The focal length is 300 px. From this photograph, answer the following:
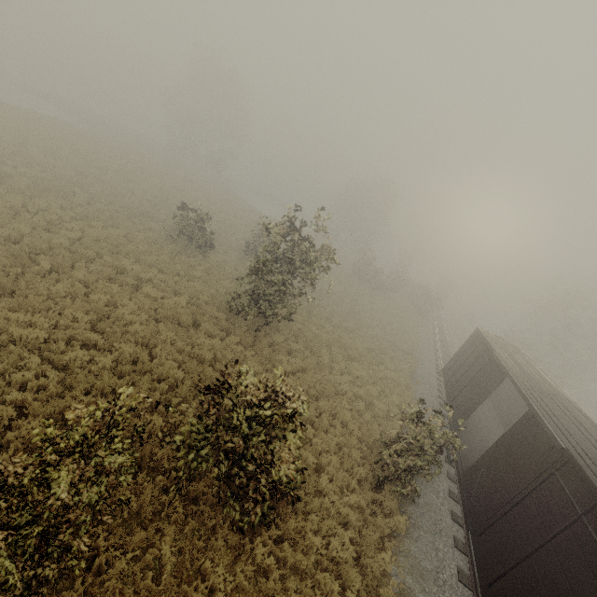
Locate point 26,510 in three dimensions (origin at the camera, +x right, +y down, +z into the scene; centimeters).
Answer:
(-388, 303, 426)

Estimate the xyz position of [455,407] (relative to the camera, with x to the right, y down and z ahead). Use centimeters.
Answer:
(748, 517, 1421)

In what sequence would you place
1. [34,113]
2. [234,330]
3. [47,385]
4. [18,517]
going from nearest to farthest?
[18,517] → [47,385] → [234,330] → [34,113]

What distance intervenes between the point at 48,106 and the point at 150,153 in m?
13.3

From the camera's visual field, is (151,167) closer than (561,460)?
No

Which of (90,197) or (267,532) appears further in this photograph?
(90,197)

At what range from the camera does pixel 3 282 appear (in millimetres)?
9688

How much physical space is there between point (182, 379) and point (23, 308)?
5431 mm

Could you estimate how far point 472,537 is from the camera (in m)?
8.33

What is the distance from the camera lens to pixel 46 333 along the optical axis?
9.21 metres

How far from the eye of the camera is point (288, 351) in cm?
1577

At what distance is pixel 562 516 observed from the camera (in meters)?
6.41

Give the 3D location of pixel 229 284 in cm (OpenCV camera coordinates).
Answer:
(-421, -89, 1831)

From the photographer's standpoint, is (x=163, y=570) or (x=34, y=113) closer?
(x=163, y=570)

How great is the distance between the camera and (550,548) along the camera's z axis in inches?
244

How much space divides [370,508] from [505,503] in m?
3.75

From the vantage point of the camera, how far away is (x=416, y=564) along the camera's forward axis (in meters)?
8.32

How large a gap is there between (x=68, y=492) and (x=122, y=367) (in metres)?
6.45

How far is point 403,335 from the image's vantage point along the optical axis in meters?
29.0

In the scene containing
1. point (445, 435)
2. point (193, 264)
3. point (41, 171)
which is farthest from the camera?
point (41, 171)

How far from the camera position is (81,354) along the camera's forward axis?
28.8 feet

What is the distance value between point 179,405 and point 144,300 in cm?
554
